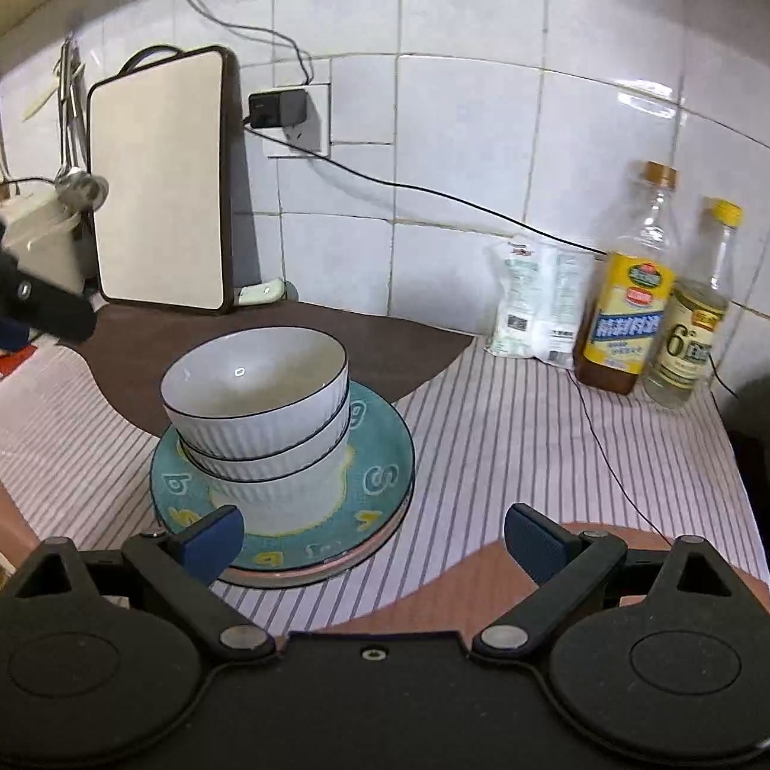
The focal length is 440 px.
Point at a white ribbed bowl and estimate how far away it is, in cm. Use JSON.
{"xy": [247, 394], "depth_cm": 31.4}
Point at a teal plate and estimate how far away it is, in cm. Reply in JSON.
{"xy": [378, 464], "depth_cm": 34.5}
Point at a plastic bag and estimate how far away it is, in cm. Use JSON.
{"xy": [546, 279], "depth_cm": 45.7}
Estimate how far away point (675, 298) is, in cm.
39.7
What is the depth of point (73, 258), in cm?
58.0
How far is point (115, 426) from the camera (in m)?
0.418
